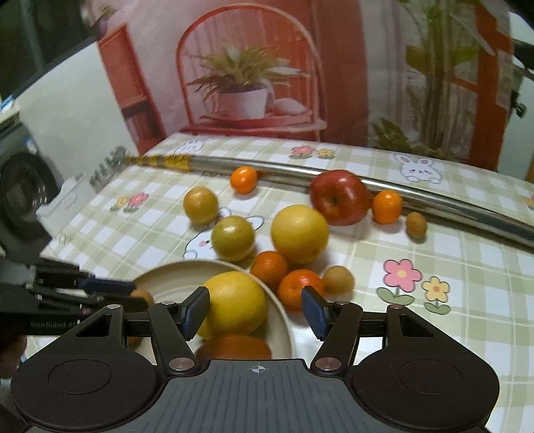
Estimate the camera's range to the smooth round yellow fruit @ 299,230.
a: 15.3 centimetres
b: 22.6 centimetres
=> b
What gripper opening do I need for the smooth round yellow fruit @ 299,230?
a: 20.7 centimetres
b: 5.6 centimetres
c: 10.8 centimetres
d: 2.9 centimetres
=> b
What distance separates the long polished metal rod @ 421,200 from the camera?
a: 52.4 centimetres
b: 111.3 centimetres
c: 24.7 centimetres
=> c
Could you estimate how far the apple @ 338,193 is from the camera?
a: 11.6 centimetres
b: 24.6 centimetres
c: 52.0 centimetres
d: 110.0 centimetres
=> b
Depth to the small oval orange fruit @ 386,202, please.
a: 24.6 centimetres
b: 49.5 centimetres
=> a
